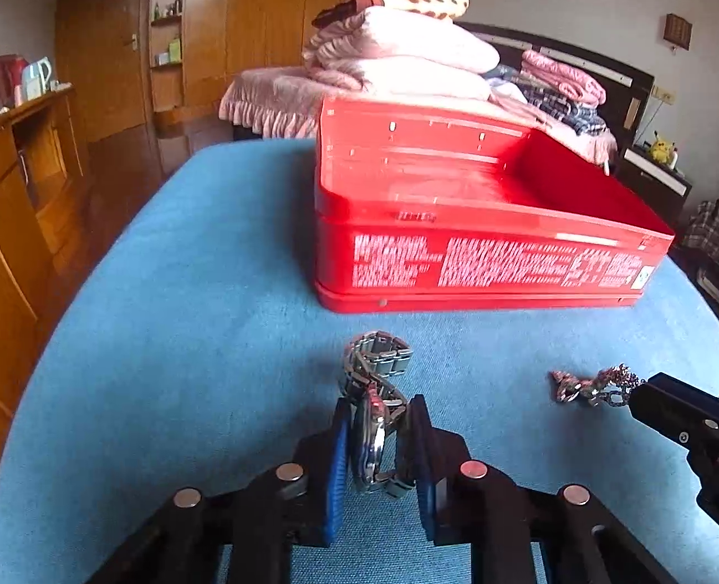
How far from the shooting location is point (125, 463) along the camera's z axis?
0.105 metres

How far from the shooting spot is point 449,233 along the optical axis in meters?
0.150

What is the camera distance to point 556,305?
19.2 centimetres

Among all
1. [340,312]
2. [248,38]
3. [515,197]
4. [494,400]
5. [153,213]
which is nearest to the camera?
[494,400]

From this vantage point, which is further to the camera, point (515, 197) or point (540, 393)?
point (515, 197)

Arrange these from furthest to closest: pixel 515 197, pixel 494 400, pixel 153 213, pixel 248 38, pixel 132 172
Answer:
pixel 248 38 > pixel 132 172 > pixel 515 197 > pixel 153 213 > pixel 494 400

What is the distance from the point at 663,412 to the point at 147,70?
12.623 feet

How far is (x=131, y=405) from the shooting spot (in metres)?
0.127

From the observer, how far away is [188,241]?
0.223 m

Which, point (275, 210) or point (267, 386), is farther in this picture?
point (275, 210)

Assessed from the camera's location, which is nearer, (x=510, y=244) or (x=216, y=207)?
(x=510, y=244)

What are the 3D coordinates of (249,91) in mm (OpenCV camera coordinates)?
(-612, -1109, 1575)

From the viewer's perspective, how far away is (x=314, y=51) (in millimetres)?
1113

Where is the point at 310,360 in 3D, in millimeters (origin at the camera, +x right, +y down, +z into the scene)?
(-23, 31, 156)

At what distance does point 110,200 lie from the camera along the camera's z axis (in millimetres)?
1473

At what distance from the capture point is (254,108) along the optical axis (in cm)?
151.9

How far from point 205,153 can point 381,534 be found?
41.4cm

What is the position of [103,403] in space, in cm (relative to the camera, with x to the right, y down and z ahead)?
(-12.5, 5.0, 12.4)

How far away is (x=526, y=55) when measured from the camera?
134.8 cm

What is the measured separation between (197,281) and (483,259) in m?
0.163

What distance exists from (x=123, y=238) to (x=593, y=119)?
2028 mm

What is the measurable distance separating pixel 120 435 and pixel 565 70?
6.520ft

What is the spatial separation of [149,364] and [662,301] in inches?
15.00
